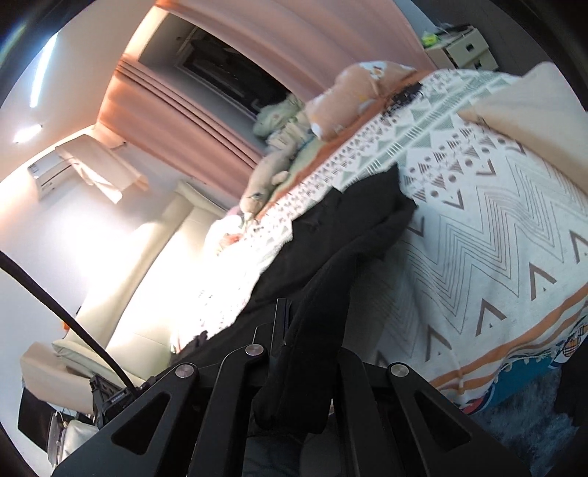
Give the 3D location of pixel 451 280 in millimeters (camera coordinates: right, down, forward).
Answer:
(215, 39, 263)

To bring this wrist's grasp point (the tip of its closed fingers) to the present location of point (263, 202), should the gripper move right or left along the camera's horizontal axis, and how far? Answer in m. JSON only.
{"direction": "left", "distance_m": 0.192}

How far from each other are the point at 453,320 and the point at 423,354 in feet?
0.186

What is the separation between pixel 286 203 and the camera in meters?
1.111

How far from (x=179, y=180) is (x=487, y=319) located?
2255 mm

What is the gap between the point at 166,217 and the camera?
5.286ft

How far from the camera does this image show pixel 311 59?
3.953ft

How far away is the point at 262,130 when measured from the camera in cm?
183.8

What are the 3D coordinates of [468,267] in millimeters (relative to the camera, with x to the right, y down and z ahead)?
(235, 21, 249)

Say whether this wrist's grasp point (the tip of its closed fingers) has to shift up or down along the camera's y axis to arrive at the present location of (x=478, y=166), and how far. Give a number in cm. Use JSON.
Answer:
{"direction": "up", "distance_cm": 18.7}

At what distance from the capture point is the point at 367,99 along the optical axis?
921 mm

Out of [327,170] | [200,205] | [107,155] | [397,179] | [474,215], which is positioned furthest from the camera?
[200,205]

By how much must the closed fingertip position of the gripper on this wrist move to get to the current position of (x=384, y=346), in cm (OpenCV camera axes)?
(12.6, 9.5, 15.9)

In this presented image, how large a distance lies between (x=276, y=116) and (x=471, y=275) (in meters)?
1.923

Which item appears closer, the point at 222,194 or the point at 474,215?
the point at 474,215

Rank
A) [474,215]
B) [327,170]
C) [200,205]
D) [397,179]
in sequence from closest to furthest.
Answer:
[474,215] < [397,179] < [327,170] < [200,205]

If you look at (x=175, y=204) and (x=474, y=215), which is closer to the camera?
(x=474, y=215)

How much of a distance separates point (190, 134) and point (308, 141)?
3.143 feet

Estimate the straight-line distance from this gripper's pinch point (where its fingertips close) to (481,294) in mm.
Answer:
249

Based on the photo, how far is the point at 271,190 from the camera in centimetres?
150.7

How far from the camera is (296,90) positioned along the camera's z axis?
1384 millimetres

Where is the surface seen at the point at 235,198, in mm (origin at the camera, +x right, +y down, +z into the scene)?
(-523, -490, 2064)

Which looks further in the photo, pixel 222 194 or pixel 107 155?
pixel 222 194

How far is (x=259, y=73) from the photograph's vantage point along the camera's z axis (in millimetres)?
1636

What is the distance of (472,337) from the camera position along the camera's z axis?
203 millimetres

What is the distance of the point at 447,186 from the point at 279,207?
0.882 meters

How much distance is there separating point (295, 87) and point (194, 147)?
37.47 inches
